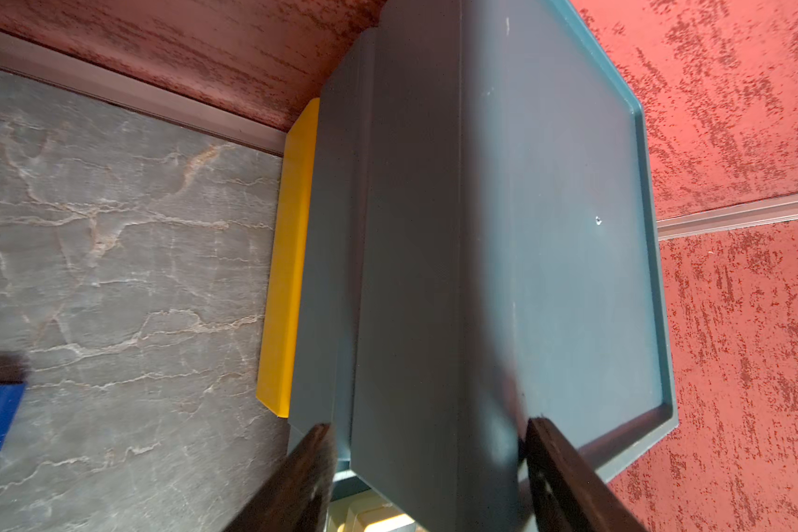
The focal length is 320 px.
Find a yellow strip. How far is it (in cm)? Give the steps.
Location: (289, 248)
Endpoints: (271, 410), (302, 111)
Apparent span = √((302 - 271)² + (410 - 111)²) = 301 px
Real span ≈ 19.8 cm
Depth = focal length × real span / apparent span = 320 × 19.8 / 301 = 21.0 cm
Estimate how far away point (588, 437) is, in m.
0.12
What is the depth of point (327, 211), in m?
0.18
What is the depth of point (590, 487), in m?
0.07
